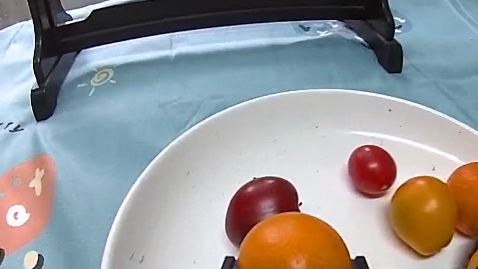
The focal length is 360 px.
If I crop a thin strip at a time from the left side, which of the red plum at x=261, y=204 or the yellow fruit at x=424, y=214 stays in the picture longer? The yellow fruit.
If tape were laid horizontally from the left edge of the picture, which would it reach only using more tape, the cherry tomato at x=371, y=169 or the red plum at x=261, y=204? The cherry tomato.
